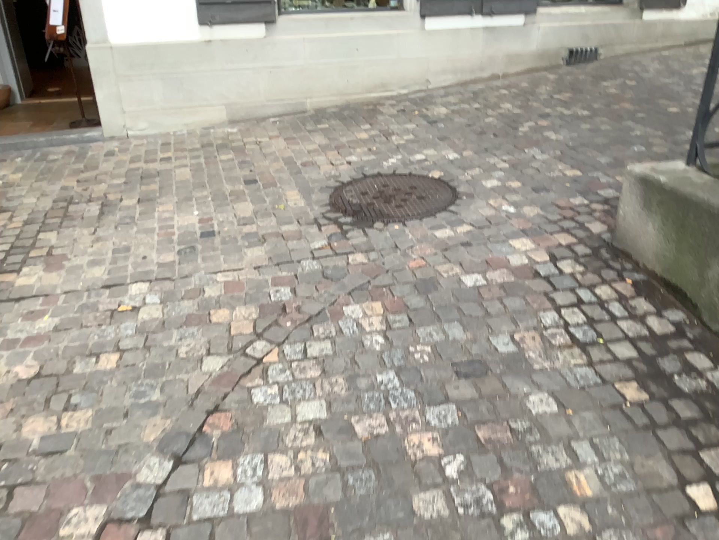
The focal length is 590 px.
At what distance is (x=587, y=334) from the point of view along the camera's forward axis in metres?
2.26

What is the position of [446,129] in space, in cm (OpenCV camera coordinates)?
(71, -107, 451)

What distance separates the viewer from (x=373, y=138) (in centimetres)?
444

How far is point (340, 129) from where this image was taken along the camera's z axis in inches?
185

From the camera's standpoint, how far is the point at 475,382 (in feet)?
6.67

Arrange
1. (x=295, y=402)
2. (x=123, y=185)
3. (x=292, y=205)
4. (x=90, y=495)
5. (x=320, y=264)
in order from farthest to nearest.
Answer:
(x=123, y=185) → (x=292, y=205) → (x=320, y=264) → (x=295, y=402) → (x=90, y=495)

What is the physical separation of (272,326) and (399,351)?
1.69 feet

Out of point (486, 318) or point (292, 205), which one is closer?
point (486, 318)

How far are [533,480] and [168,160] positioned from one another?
3434mm

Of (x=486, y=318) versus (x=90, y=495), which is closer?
(x=90, y=495)

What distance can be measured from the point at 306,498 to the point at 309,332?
77 cm

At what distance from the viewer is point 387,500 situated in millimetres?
1626

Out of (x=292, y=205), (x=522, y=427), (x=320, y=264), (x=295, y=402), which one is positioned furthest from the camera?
(x=292, y=205)

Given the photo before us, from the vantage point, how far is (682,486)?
1.66 metres

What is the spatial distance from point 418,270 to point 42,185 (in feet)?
8.87

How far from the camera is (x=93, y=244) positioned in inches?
120

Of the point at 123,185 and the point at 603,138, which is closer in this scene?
the point at 123,185

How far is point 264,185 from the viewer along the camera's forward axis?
3672mm

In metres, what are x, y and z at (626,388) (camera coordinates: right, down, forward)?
(0.92, 0.39, 2.00)

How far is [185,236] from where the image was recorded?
3.06m

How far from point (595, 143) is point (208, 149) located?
2741 millimetres

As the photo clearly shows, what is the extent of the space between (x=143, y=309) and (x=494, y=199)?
194 centimetres

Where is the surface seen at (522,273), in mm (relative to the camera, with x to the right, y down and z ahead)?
(747, 11, 2631)
